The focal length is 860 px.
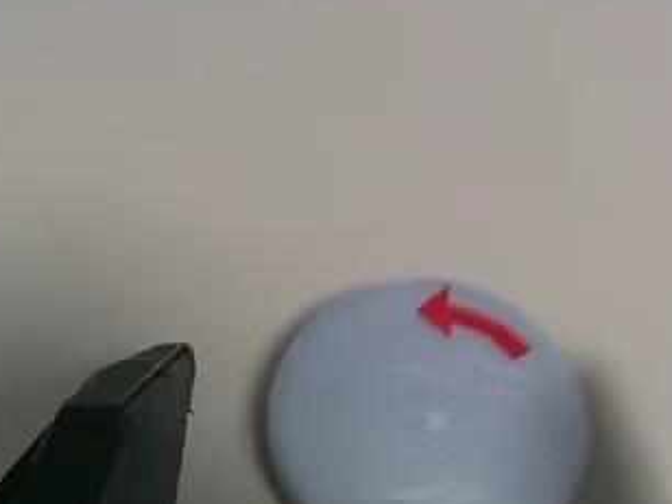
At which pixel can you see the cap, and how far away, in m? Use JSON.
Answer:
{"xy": [430, 448], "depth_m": 0.133}

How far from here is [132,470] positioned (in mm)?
97

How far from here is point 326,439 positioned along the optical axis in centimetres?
13.4

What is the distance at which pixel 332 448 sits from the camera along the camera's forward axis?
0.13 meters

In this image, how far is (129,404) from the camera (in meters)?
0.10
